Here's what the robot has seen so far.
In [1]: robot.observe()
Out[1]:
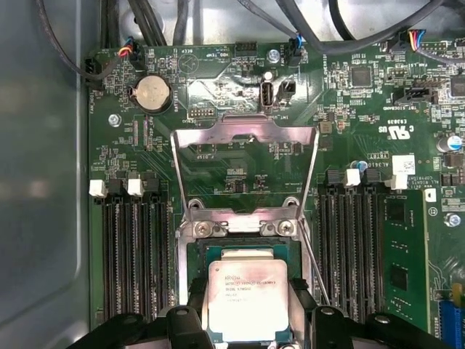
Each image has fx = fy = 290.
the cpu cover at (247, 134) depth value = 16.8 centimetres
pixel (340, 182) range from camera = 15.6 centimetres
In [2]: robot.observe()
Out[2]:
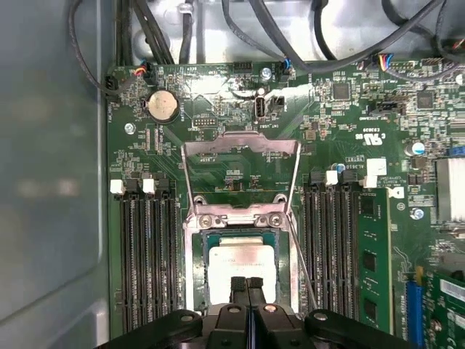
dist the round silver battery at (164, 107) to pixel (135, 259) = 10.4 centimetres
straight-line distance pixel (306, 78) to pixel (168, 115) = 9.8 centimetres
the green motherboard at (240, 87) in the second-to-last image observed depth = 16.9 centimetres
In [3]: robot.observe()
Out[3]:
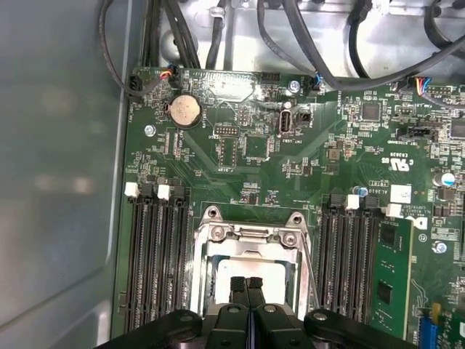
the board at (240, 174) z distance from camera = 19.1 centimetres
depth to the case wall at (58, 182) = 13.2 centimetres
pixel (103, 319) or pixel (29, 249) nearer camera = pixel (29, 249)
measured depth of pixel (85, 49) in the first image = 16.8 centimetres
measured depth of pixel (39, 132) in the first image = 13.1 centimetres
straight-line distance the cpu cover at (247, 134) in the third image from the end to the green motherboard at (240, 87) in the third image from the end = 2.8 centimetres
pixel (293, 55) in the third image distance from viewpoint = 20.5 centimetres
